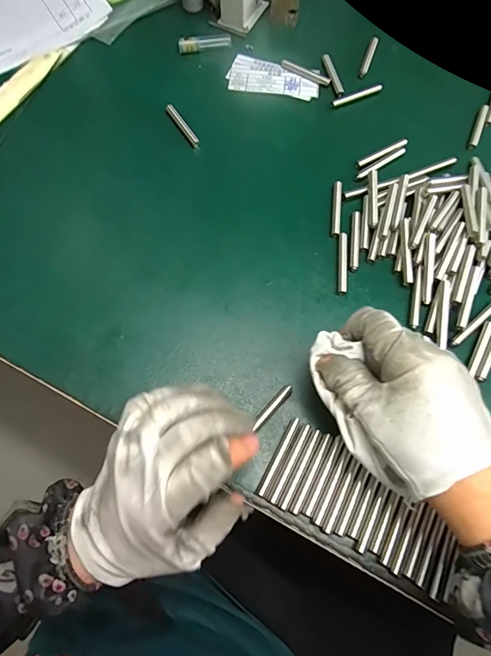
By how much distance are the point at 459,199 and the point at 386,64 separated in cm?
19.3

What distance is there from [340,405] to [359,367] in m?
0.03

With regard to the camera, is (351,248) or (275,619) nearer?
(351,248)

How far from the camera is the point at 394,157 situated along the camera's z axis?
383 millimetres

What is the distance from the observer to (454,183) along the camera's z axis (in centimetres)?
36.0

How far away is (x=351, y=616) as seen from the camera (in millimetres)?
440

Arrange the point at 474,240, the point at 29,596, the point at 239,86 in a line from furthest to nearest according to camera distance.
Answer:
the point at 239,86, the point at 474,240, the point at 29,596

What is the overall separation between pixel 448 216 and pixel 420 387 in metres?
0.21

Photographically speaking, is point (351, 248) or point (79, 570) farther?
point (351, 248)

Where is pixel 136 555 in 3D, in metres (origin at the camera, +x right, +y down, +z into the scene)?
(-0.063, 0.132, 0.231)

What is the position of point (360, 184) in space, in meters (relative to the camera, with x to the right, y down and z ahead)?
(0.107, -0.133, 0.370)

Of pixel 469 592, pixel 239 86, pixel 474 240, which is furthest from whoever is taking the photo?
pixel 239 86

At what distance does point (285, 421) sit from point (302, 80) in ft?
1.19

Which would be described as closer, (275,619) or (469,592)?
(469,592)

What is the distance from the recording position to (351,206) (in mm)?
363

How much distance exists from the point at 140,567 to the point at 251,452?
0.10 meters

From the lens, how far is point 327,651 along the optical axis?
430mm

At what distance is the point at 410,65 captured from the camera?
432 mm

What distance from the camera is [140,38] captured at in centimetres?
45.0

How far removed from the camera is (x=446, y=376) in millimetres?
216

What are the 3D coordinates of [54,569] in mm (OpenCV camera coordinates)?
(-116, 148, 243)

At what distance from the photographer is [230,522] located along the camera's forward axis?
0.24 m

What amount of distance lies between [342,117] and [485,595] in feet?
1.33
